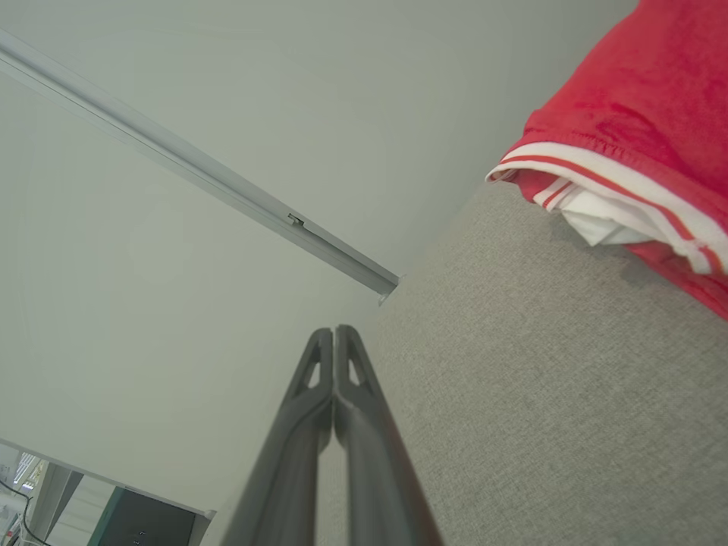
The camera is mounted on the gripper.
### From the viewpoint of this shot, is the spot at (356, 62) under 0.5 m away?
No

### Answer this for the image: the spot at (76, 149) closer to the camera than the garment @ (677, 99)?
No

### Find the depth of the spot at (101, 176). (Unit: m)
0.669 m

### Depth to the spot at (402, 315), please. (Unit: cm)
40.5 cm

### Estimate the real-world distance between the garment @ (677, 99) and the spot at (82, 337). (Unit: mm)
1039 mm

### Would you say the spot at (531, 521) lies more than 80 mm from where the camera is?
Yes

